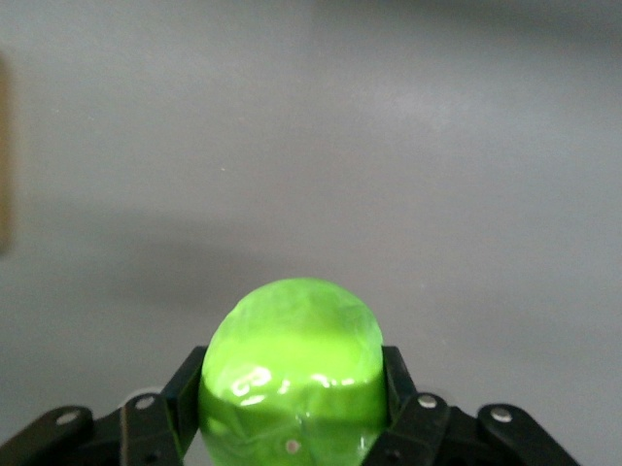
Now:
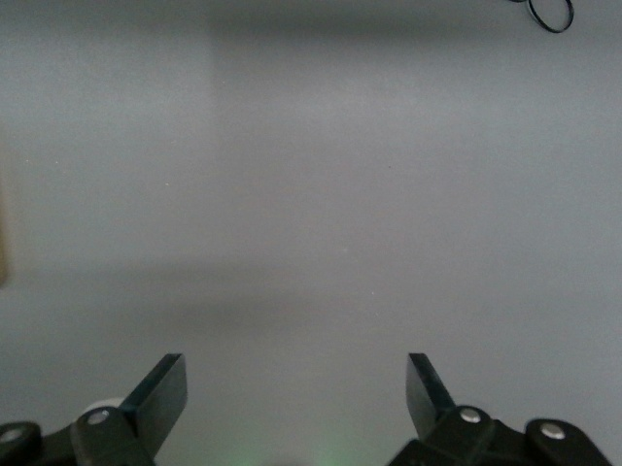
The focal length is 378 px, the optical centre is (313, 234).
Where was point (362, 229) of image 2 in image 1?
[448, 264]
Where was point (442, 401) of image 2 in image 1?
on the gripper
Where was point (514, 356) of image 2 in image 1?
[591, 440]
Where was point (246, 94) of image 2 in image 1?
[344, 75]
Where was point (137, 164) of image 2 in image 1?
[191, 138]
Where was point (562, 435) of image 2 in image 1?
on the gripper
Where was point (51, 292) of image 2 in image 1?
[59, 275]
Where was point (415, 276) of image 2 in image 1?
[498, 329]
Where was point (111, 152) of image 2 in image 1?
[161, 118]
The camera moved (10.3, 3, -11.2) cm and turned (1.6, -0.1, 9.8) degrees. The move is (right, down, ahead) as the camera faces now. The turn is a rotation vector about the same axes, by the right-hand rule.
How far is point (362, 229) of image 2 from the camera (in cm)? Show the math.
Same point in image 1: (448, 264)
Lens distortion: small
Without the rotation = (448, 264) rotated by (-1.6, 0.1, -9.8) degrees = (453, 251)
Disparity in x = 453 - 362 = 91 px
Pixels from centre = 453 - 313 = 140 px
Depth = (focal length * move right - pixels from centre * move ahead) / disparity = (378 * 10.3 - 140 * (-11.2)) / 91 = (3893.4 - (-1568)) / 91 = 5461.4 / 91 = 60.0 cm
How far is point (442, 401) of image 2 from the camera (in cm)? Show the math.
Same point in image 1: it moves with the camera, so can't triangulate
Depth ~ 11.5 cm
